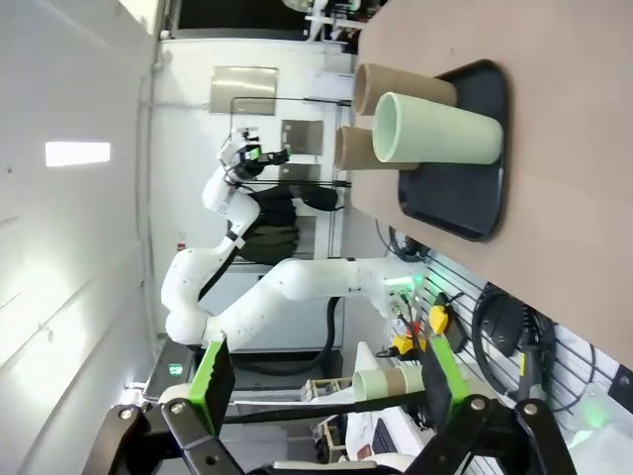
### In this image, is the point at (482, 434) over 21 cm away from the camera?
no

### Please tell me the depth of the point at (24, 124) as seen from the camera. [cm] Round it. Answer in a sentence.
The camera is separated from the point at (24, 124) by 171 cm.

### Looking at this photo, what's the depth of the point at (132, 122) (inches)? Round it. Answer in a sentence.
Seen from the camera, the point at (132, 122) lies at a depth of 139 in.

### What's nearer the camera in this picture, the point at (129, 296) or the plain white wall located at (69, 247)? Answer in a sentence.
In the comparison between the point at (129, 296) and the plain white wall located at (69, 247), the closer to the camera is the plain white wall located at (69, 247).

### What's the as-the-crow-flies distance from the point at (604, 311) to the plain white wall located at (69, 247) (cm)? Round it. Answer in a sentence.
The distance of the point at (604, 311) from the plain white wall located at (69, 247) is about 311 cm.

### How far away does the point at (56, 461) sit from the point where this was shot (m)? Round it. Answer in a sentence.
Relative to the camera, the point at (56, 461) sits at a depth of 1.80 m.

